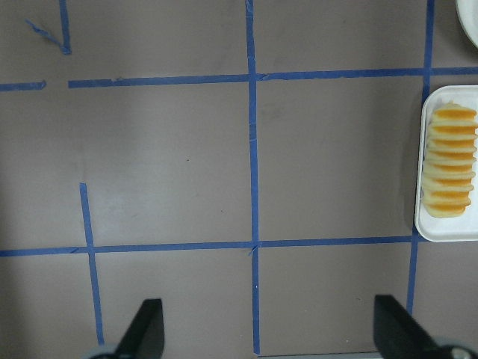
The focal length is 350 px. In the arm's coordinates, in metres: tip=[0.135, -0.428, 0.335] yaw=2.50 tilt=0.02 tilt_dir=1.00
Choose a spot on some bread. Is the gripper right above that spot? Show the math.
Bread: pixel (447, 176)
Where the gripper would land: (249, 187)
Offset right in the image ≈ 0.259 m
Offset up in the image ≈ 0.016 m
Image right, in the arm's axes = (cos(yaw), sin(yaw)) = (cos(2.50), sin(2.50)) = (-0.801, 0.598)
Image up, in the arm's axes = (-sin(yaw), cos(yaw)) = (-0.598, -0.801)
Move = offset right × image right + offset up × image up = 0.259 × (-0.801, 0.598) + 0.016 × (-0.598, -0.801) = (-0.217, 0.142) m
Target = tip + move = (0.135, -0.428) + (-0.217, 0.142) = (-0.082, -0.286) m
Length of the move = √((-0.217)² + 0.142²) = 0.259 m
Lined up (within 0.02 m)? 0.259 ≥ 0.02, so no
